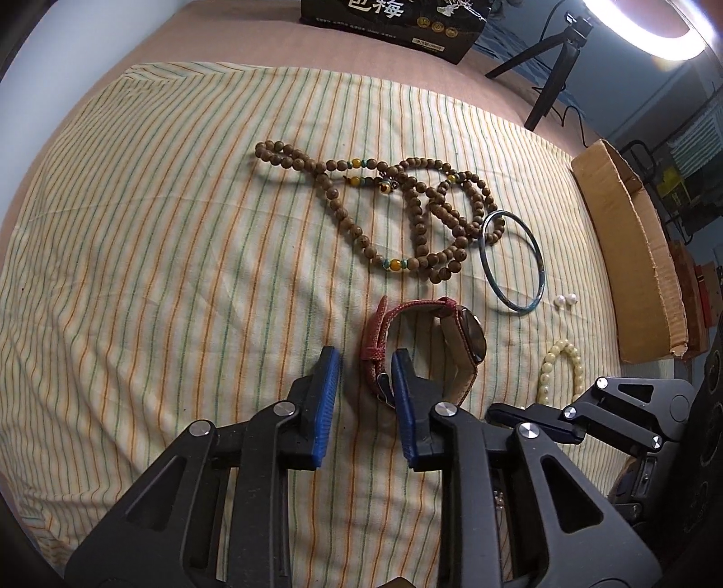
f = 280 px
Please compute the straight-line distance between the red-strapped watch at 424,343 and the point at 159,411. Answer in cm. It may not be in the frame, in which case answer "null".
=> 13.4
Where in the image do you see a striped cloth, and how far from the camera (in cm)? It may not be in the frame, in which case answer "null".
=> 158,225, 11.6 centimeters
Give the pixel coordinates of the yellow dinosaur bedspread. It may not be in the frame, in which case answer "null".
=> null
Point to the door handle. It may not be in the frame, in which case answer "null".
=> null
How far is the point at 238,144 from the point at 533,226 (cm)?
=> 22.1
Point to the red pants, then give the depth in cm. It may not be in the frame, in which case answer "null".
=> null
